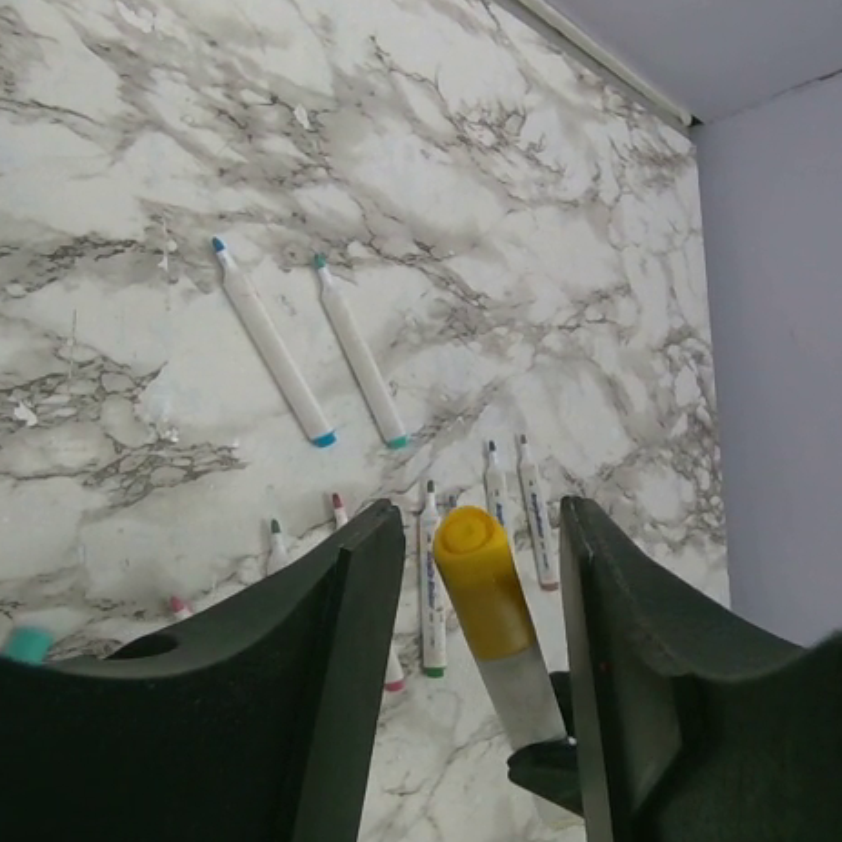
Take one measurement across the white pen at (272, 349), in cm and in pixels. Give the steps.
Physical span ≈ 10.9 cm
Edge pixels: (213, 241), (325, 445)
Span in pixels = √((325 − 213)² + (445 − 241)²) = 233 px
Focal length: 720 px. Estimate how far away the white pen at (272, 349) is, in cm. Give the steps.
Distance = focal length × physical span / span in pixels = 720 × 10.9 / 233 = 33.7 cm
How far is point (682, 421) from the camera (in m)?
0.699
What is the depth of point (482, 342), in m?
0.474
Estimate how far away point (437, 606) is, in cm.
41.0
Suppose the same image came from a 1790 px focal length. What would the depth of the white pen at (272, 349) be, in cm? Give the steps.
Distance = focal length × physical span / span in pixels = 1790 × 10.9 / 233 = 83.7 cm
